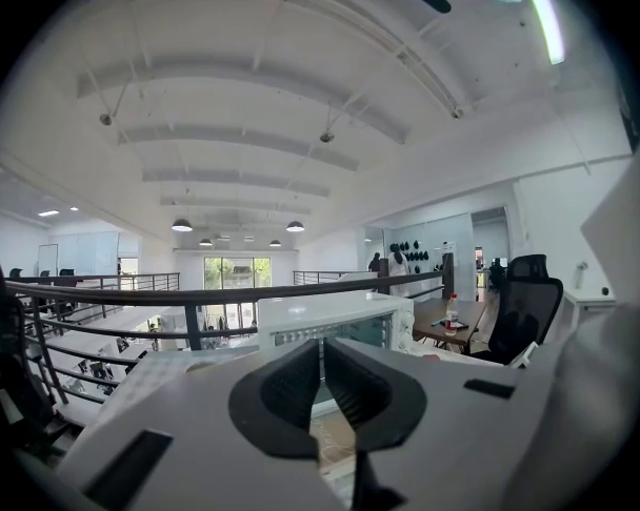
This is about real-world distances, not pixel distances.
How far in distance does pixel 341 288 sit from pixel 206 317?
23.826ft

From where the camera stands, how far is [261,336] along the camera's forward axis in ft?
0.84

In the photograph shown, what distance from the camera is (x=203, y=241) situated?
5.29 meters

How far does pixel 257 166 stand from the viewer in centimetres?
354.2

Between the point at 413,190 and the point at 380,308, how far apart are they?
2.93 m

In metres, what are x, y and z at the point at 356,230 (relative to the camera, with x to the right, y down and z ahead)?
(1.012, -0.690, 4.327)

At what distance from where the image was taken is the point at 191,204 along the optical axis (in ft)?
13.53

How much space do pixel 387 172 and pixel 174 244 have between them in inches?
303.42

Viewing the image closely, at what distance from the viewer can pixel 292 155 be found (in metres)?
3.24

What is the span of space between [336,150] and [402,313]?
3.74 meters

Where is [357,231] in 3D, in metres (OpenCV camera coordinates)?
(1.046, -0.664, 4.348)

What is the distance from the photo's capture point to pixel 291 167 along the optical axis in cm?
372.3

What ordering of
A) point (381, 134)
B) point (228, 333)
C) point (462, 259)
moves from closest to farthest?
point (228, 333) < point (381, 134) < point (462, 259)

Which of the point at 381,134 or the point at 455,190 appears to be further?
the point at 381,134

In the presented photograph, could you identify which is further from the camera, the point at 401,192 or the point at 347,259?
the point at 347,259

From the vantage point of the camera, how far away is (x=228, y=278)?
5.71 meters

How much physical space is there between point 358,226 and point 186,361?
14.134 feet

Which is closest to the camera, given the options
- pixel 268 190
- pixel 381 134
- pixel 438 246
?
pixel 381 134

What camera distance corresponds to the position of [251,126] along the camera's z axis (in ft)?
7.64

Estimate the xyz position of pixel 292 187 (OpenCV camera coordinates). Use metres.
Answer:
(-0.815, -2.003, 4.411)

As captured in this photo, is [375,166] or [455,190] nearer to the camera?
[455,190]

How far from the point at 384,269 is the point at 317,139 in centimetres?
310.9

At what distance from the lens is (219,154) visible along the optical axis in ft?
9.34
